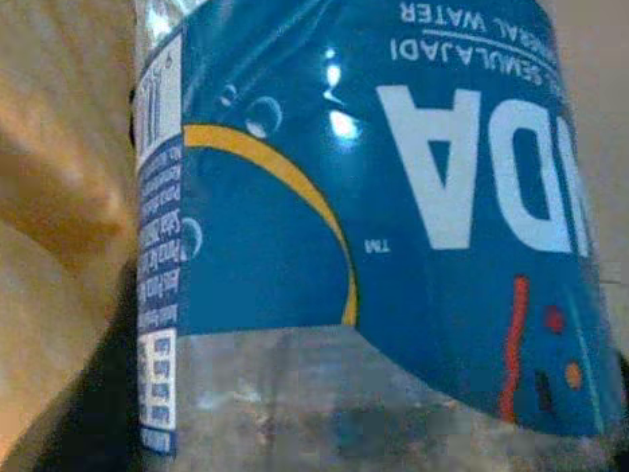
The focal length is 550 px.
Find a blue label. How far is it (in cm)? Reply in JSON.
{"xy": [362, 147], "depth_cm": 5.9}
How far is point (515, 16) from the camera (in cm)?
6.7
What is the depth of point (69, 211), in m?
0.20
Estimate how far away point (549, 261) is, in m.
0.06
